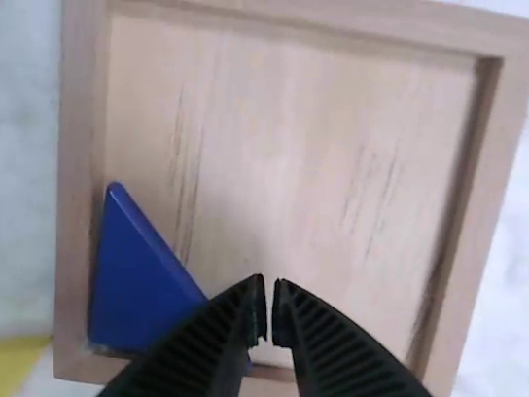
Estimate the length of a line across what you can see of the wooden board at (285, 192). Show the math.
Physical size ~ 13.1 cm
Endpoints: (59, 181), (500, 203)
Size in the image = sqrt((500 - 59)**2 + (203 - 181)**2) = 442 px
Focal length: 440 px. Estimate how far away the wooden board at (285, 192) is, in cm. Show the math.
Depth = focal length * physical size / size in the image = 440 * 13.1 / 442 = 13.0 cm
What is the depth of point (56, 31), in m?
0.124
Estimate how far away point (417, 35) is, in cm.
12.4
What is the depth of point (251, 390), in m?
0.143
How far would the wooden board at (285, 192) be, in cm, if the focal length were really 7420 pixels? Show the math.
Depth = focal length * physical size / size in the image = 7420 * 13.1 / 442 = 219.9 cm
